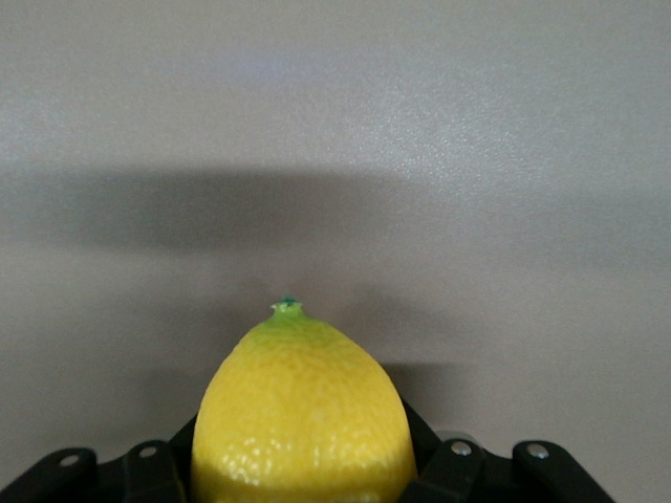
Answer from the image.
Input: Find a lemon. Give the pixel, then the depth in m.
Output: (x=302, y=414), 0.102m
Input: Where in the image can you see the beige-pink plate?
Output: Not visible.
